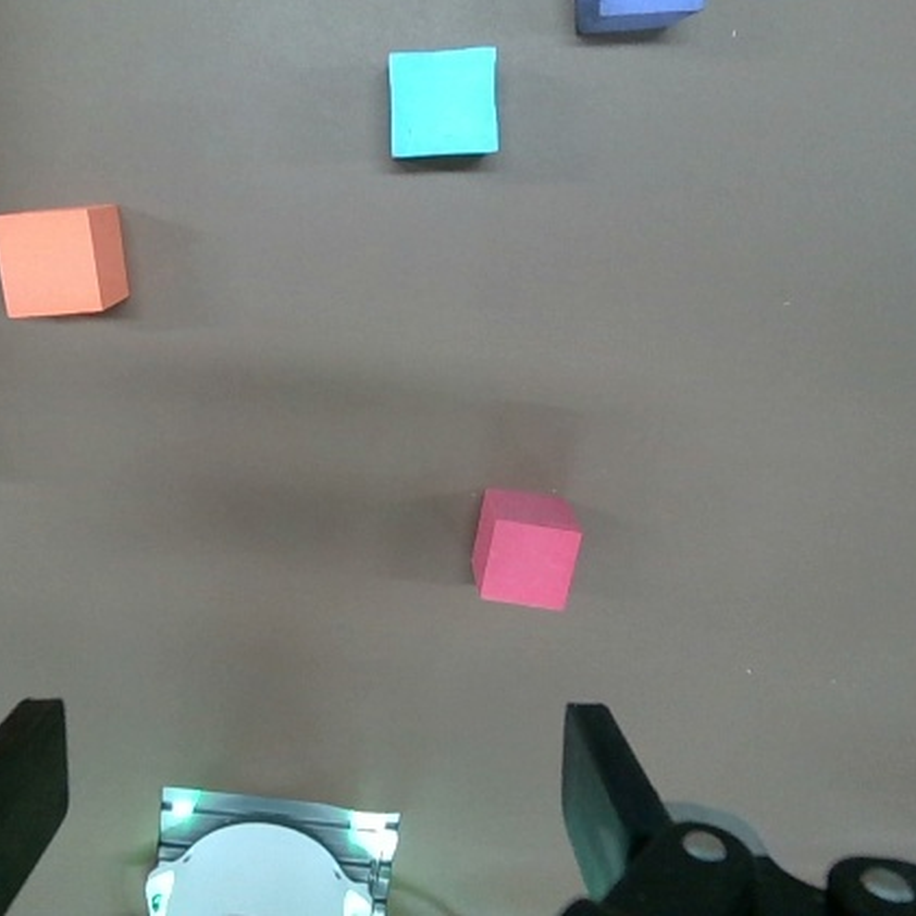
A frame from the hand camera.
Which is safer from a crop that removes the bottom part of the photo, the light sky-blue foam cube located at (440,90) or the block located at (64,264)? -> the light sky-blue foam cube
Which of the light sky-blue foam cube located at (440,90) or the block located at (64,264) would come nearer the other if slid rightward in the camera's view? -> the block
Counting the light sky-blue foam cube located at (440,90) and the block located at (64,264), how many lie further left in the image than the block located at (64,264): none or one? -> none
